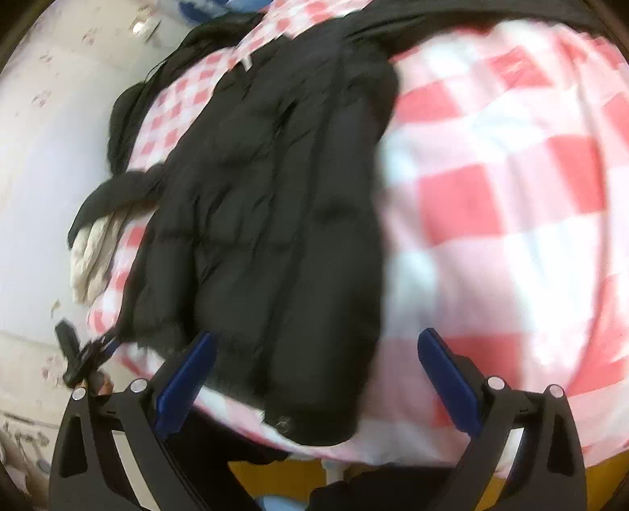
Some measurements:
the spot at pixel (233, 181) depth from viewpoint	281 mm.
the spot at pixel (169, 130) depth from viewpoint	658 mm.
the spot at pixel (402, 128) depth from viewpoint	196 mm.
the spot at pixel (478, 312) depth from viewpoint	125 mm.
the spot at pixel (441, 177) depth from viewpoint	165 mm.
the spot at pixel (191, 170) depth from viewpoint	310 mm.
